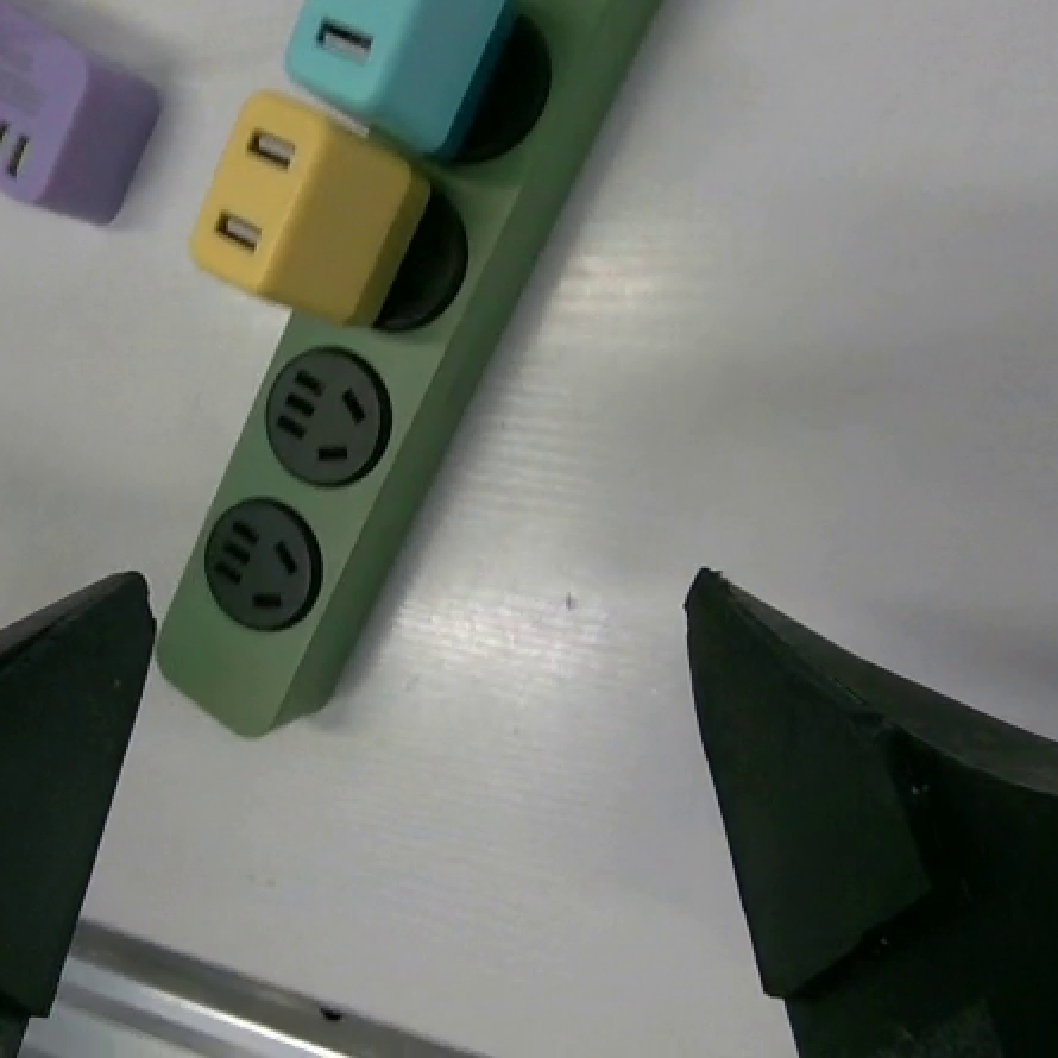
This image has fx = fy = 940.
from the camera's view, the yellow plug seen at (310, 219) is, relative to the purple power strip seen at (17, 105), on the right.
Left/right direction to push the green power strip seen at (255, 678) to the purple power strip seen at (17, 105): left.
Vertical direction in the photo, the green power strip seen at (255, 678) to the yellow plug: up.
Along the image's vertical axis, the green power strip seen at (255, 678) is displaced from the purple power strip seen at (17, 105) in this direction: down.
